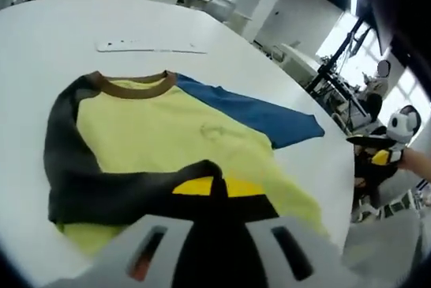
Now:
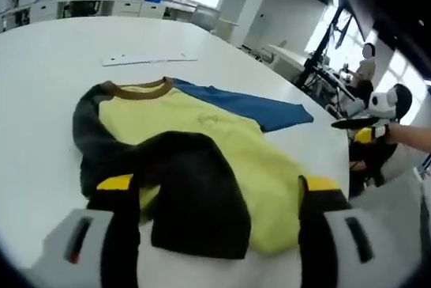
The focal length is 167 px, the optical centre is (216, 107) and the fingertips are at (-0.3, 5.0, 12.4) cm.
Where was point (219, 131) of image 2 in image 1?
[223, 148]
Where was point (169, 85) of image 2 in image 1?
[170, 82]
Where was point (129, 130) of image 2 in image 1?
[112, 139]
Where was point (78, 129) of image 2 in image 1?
[49, 139]
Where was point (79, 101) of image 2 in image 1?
[58, 96]
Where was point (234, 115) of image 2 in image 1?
[243, 127]
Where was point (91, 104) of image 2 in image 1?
[69, 103]
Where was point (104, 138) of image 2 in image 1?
[77, 153]
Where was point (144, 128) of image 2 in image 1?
[133, 138]
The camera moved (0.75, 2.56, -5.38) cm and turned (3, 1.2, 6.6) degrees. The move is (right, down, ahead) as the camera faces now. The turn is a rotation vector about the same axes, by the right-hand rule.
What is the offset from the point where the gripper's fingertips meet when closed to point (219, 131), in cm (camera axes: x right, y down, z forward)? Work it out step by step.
Same point in image 1: (223, 148)
Lens distortion: small
Corrected for the turn = (223, 148) rotated by (-3, -1.2, -6.6) degrees = (225, 156)
Disparity in y = 156 - 131 = 25 px
Pixels from centre = 156 - 107 = 49 px
Depth = (focal length * move down - pixels from centre * move ahead) / disparity = (167 * 2.56 - 49 * (-5.38)) / 25 = (427.52 - (-263.62)) / 25 = 691.14 / 25 = 27.6 cm
Right of the camera = (x - centre x) * depth / focal length = (219 - 216) * 27.6 / 167 = 0.5 cm
Down from the camera = (y - centre y) * depth / focal length = (131 - 107) * 27.6 / 167 = 4.0 cm
From the fingertips = (right, down, depth) - fingertips = (0.5, 4.0, 27.6) - (-0.3, 5.0, 12.4) = (0.8, -1.0, 15.2) cm
Between the fingers? no
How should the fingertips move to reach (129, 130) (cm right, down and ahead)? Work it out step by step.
Same point in image 1: (112, 139)
Lens distortion: too large to triangulate
Estimated depth: about 20.1 cm
Right of the camera: about -11.8 cm
Down from the camera: about 3.0 cm
From the fingertips = (right, down, depth) - fingertips = (-11.8, 3.0, 20.1) - (-0.3, 5.0, 12.4) = (-11.5, -2.0, 7.7) cm
Between the fingers? no
